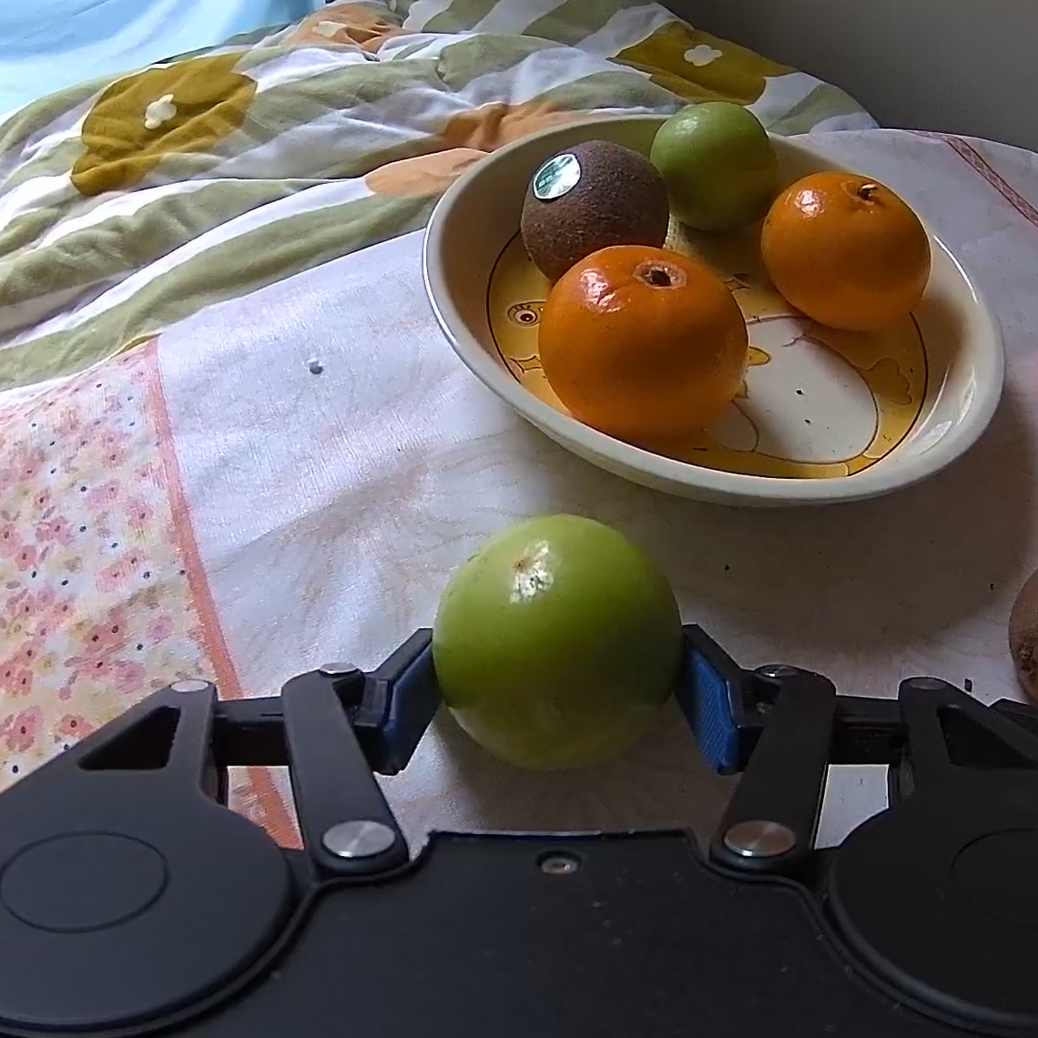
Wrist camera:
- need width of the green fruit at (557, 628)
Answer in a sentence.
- Measured across, the green fruit at (557, 628) comes to 47 millimeters.
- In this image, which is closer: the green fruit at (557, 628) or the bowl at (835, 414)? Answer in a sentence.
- Comparing how far the green fruit at (557, 628) and the bowl at (835, 414) are from the camera, the nearer is the green fruit.
